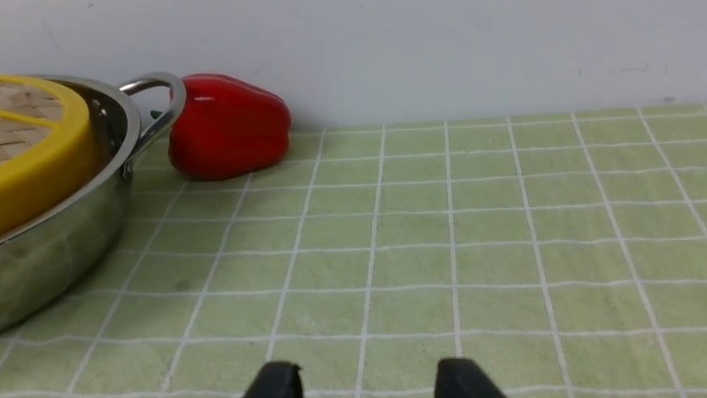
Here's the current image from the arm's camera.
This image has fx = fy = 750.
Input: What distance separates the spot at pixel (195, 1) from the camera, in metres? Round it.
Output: 0.56 m
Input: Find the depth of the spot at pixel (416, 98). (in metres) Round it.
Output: 0.59 m
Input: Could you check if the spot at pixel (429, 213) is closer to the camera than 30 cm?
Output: no
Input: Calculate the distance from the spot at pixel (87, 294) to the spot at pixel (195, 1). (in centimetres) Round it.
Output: 24 cm
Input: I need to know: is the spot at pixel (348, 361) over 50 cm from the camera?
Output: no
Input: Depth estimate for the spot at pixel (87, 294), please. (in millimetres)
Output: 432 mm
